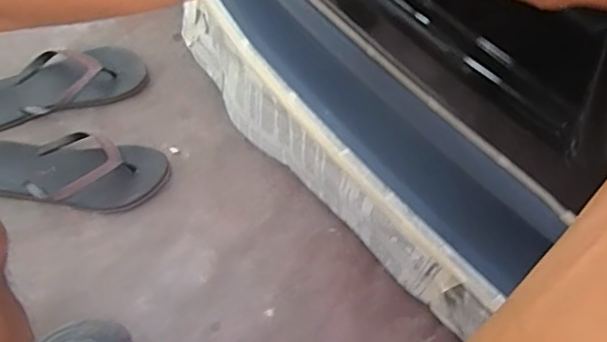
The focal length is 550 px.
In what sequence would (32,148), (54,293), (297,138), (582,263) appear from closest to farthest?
(582,263), (297,138), (54,293), (32,148)

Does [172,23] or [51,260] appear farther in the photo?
[172,23]

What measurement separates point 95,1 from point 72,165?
63.0 cm

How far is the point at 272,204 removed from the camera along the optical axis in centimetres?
79.2

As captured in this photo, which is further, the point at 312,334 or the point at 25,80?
the point at 25,80

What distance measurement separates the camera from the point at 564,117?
0.307 meters

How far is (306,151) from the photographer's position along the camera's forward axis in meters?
0.666

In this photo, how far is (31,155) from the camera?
2.722 ft

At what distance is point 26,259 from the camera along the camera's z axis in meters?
0.775

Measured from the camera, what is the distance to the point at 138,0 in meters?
0.254

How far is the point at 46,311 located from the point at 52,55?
1.295ft

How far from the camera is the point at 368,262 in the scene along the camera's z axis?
0.748 m

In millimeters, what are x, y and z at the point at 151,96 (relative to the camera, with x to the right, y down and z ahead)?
(-234, -117, 887)

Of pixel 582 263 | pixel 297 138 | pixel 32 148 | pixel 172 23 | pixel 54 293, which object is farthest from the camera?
pixel 172 23

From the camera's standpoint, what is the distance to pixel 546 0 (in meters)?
0.198

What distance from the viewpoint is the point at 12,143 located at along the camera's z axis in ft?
2.794

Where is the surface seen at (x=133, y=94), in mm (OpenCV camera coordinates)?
(-261, -119, 885)

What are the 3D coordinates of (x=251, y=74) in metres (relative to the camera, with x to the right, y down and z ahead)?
(-0.062, -0.118, 0.681)

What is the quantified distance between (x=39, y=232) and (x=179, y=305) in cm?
22.5

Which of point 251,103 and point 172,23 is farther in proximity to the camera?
point 172,23

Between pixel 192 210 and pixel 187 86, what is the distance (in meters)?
0.212

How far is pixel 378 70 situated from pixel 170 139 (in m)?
0.489

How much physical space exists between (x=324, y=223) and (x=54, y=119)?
0.445m
